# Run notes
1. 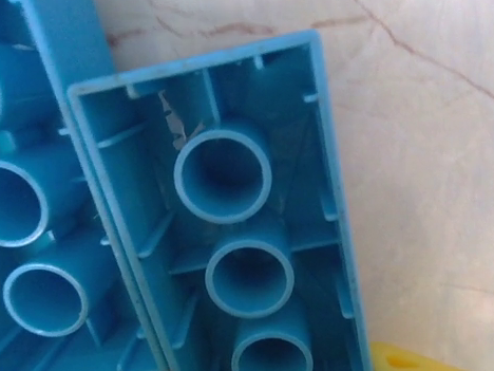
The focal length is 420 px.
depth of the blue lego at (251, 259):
3.0 inches
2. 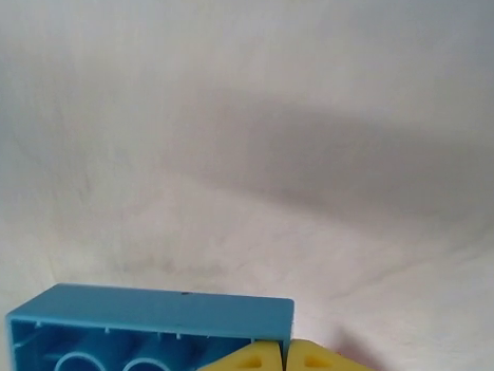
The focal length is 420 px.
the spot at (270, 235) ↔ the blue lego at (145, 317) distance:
3.7 inches
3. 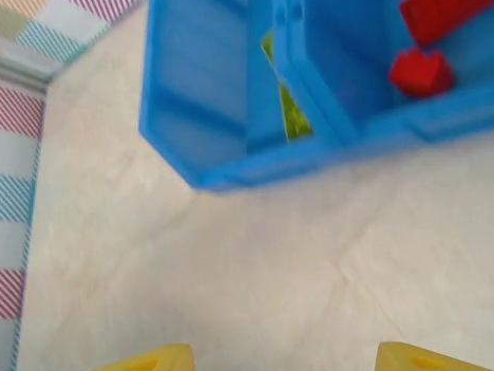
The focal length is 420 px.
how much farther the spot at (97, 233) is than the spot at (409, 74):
12.5 inches
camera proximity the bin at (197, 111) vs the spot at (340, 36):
the spot at (340, 36)
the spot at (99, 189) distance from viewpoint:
23.8 inches
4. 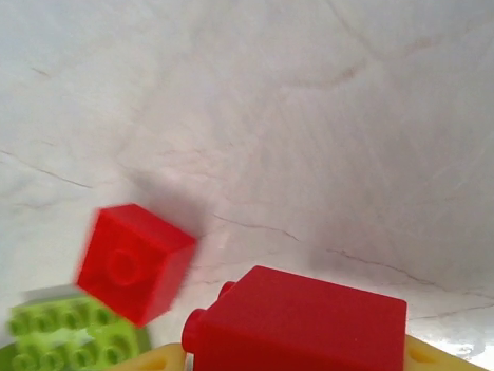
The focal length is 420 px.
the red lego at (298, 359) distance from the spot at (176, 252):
3.2 inches
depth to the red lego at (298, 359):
2.5 inches
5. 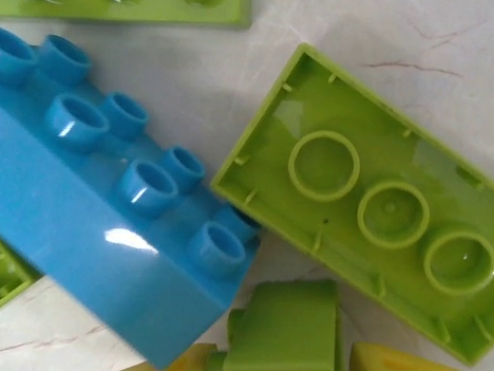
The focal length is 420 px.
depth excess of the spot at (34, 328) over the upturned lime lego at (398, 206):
1.5 inches
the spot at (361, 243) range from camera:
3.2 inches
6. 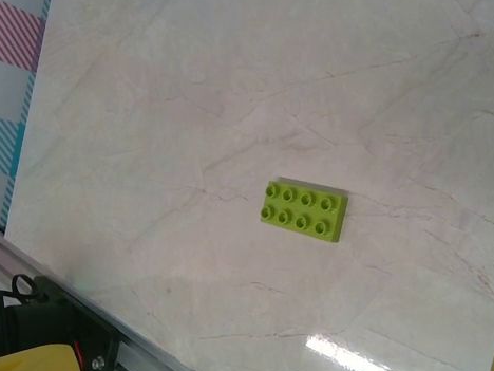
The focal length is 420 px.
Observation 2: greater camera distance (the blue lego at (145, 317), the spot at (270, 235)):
the spot at (270, 235)
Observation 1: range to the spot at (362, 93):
2.9 inches
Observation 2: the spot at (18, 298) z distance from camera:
9.6 inches
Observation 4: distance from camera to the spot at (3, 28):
7.4 inches
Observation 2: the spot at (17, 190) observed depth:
9.6 inches
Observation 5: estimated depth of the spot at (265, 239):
3.8 inches
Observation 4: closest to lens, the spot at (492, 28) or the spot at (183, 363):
the spot at (183, 363)
